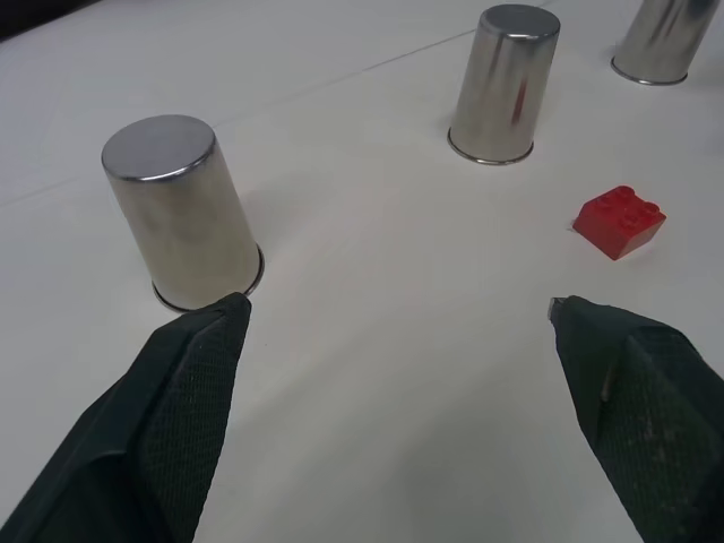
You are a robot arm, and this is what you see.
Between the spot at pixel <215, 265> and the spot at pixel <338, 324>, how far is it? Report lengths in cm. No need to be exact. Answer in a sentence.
The estimated distance from the spot at pixel <215, 265> to the spot at pixel <338, 324> is 6 cm.
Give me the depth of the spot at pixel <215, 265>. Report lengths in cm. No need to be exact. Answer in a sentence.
The range from the camera to the spot at pixel <215, 265> is 21 cm.
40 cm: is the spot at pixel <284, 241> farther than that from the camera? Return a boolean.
false
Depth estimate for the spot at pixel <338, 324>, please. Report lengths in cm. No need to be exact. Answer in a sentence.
Judging by eye, the spot at pixel <338, 324> is 22 cm from the camera.
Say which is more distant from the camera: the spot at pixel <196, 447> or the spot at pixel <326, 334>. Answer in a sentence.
Between the spot at pixel <326, 334> and the spot at pixel <196, 447>, the one that lies farther from the camera is the spot at pixel <326, 334>.
